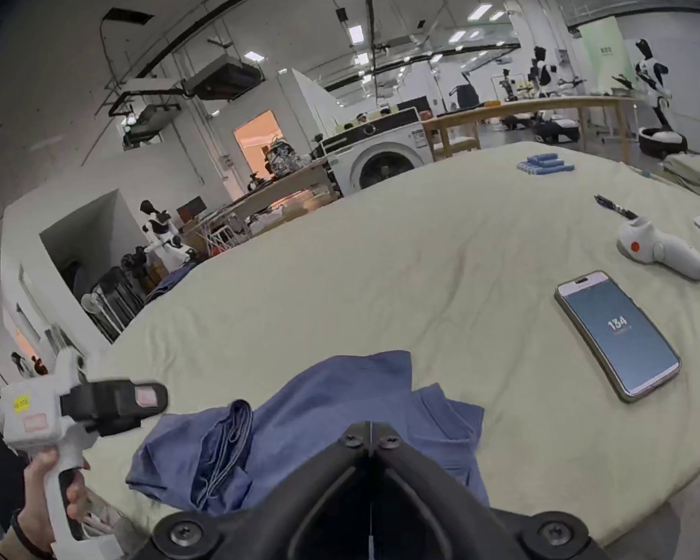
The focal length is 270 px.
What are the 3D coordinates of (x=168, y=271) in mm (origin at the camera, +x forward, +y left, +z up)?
(4544, 3581, 243)

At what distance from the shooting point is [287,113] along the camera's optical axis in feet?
18.184

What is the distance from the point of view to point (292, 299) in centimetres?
49.5

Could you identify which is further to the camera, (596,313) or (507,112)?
(507,112)

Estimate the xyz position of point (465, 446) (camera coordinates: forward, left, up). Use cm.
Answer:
(14.2, -7.5, -10.9)

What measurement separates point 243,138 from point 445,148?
6.193 m

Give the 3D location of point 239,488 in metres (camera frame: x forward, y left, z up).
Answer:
(0.167, 0.098, -0.171)

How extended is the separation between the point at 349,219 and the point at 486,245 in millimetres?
467

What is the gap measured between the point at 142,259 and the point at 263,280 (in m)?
4.765

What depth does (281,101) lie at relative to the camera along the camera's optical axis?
5.392 m

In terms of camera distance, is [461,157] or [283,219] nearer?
[461,157]

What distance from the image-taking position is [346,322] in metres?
0.365

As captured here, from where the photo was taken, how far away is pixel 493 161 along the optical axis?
76.8 cm

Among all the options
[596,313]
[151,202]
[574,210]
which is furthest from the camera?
[151,202]

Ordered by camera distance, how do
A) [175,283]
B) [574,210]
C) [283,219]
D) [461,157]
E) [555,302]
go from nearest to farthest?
1. [555,302]
2. [574,210]
3. [461,157]
4. [175,283]
5. [283,219]

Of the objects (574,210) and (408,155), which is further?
(408,155)

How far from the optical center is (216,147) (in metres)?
5.653

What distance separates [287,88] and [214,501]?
23.206 ft

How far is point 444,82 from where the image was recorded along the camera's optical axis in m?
6.229

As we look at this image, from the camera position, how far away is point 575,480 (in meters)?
0.100

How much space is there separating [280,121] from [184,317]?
21.085 ft

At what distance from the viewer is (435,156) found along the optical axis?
4.850ft

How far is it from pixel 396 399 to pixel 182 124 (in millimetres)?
7397
